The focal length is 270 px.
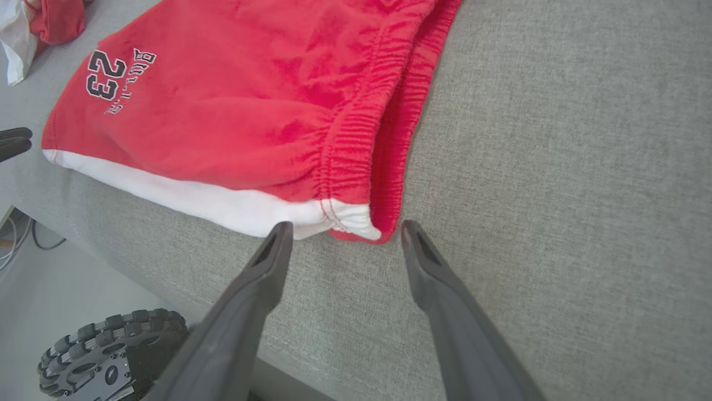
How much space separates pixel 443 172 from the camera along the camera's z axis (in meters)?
0.122

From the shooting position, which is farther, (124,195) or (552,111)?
(124,195)

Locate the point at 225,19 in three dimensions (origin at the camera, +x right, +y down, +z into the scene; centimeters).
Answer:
(-8.6, -11.9, 17.7)

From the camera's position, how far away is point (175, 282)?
178 millimetres

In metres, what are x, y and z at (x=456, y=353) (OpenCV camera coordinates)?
(0.024, 0.036, 0.062)

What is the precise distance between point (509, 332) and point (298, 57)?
0.163 metres

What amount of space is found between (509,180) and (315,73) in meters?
0.106

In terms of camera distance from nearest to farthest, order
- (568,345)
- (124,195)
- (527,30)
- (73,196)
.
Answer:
(568,345)
(527,30)
(124,195)
(73,196)

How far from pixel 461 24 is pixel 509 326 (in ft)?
0.470

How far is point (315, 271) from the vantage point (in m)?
0.134

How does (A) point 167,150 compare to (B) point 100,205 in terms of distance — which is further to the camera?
(B) point 100,205

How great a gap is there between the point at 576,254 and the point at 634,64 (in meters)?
0.087

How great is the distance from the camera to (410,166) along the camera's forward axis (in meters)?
0.126

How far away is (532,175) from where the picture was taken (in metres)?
0.111

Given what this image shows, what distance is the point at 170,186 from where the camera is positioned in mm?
164

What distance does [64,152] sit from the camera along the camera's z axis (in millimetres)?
200

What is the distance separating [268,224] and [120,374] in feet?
1.283

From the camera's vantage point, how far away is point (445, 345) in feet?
0.220

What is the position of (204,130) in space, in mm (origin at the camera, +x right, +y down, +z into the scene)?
(-86, -39, 154)

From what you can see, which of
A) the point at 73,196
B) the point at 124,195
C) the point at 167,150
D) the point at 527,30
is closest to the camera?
the point at 527,30

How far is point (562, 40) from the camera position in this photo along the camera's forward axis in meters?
0.121

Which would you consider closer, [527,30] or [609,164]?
[609,164]

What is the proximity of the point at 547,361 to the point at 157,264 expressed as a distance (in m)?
0.223
